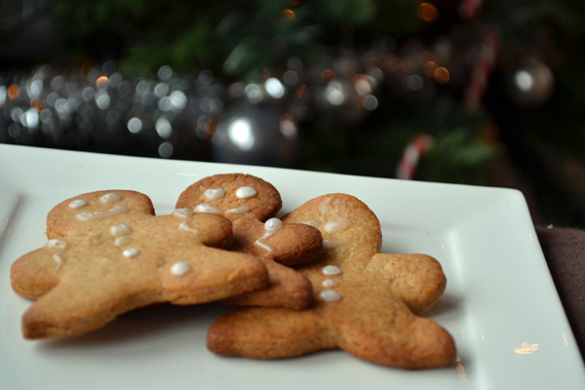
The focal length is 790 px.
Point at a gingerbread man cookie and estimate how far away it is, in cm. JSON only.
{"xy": [126, 262], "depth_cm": 28.9}
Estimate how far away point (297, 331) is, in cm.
28.0
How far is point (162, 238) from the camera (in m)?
0.302
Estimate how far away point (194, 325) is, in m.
0.294
